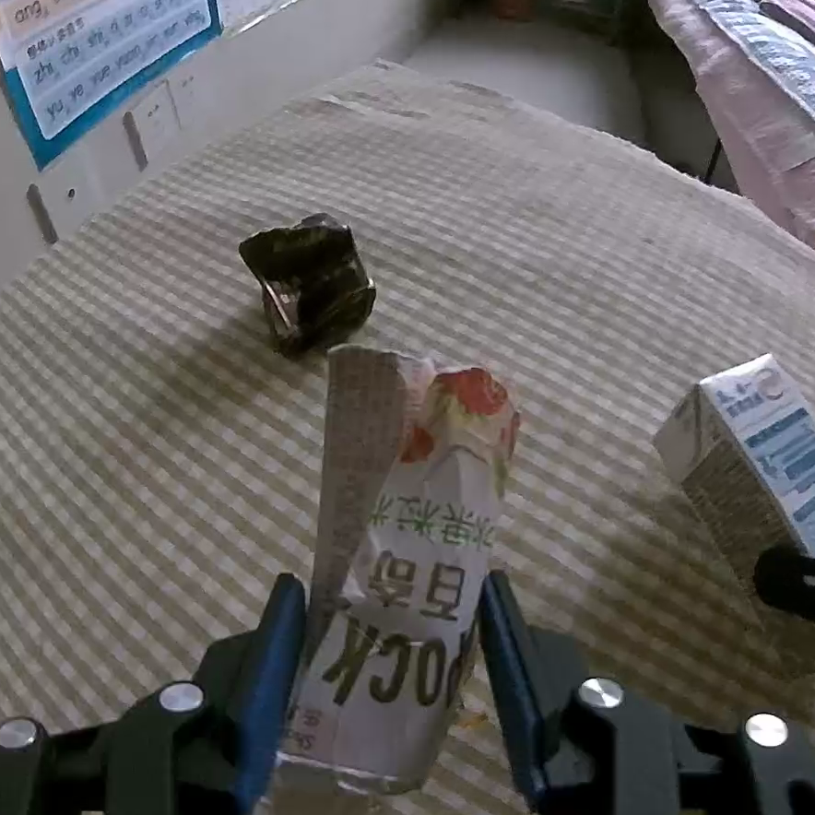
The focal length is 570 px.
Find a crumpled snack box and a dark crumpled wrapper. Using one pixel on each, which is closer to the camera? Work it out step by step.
Crumpled snack box: pixel (412, 577), depth ≈ 10.2 cm
Dark crumpled wrapper: pixel (310, 282), depth ≈ 23.5 cm
Compare the depths: 10.2 < 23.5
Answer: crumpled snack box
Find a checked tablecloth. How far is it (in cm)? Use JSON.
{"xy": [75, 457], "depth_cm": 21.7}
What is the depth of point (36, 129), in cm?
43.2
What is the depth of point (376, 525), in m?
0.106
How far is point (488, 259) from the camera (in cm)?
27.7
